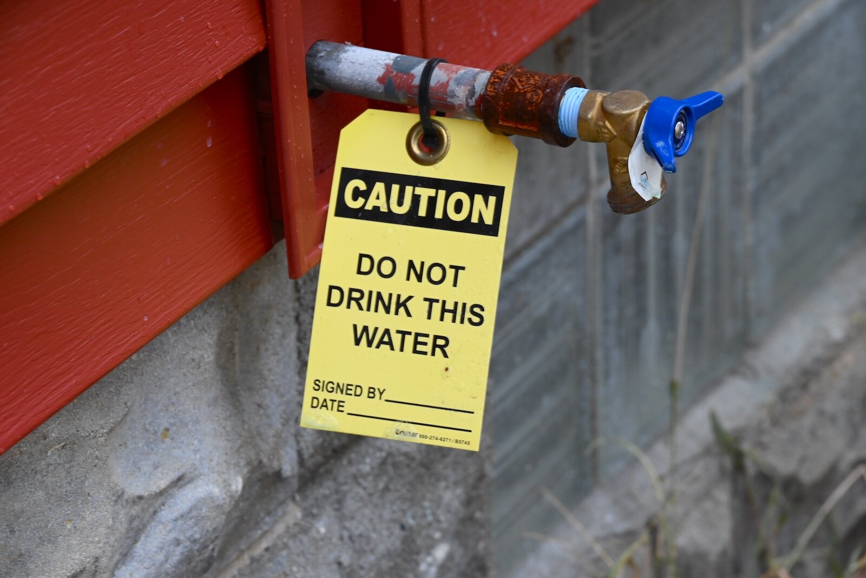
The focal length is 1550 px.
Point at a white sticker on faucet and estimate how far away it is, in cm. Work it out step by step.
Position in the image: (644, 170)
Edges: (641, 121), (650, 198)
Size in pixels = sqrt((650 - 641)^2 + (198 - 121)^2) = 78 px
Real size: about 3.3 cm
Distance from the camera = focal length * real size / size in pixels = 1550 * 3.3 / 78 = 65.6 cm
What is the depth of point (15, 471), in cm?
68.1
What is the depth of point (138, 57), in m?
0.63
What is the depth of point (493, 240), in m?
0.70
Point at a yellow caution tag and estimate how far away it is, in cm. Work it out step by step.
Position in the image: (409, 284)
Edges: (389, 437), (438, 120)
Size in pixels = sqrt((438 - 389)^2 + (437 - 120)^2) = 321 px
Real size: about 14.6 cm
Distance from the camera = focal length * real size / size in pixels = 1550 * 14.6 / 321 = 70.5 cm
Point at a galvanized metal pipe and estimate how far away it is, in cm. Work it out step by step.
Position in the image: (394, 77)
Edges: (306, 63), (483, 92)
Size in pixels = sqrt((483 - 306)^2 + (92 - 63)^2) = 179 px
Real size: about 7.9 cm
Distance from the camera = focal length * real size / size in pixels = 1550 * 7.9 / 179 = 68.4 cm
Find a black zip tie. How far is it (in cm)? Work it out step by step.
Position in the image: (425, 104)
Edges: (428, 60), (428, 148)
Size in pixels = 148 - 60 = 88 px
Real size: about 3.8 cm
Distance from the camera = focal length * real size / size in pixels = 1550 * 3.8 / 88 = 66.9 cm
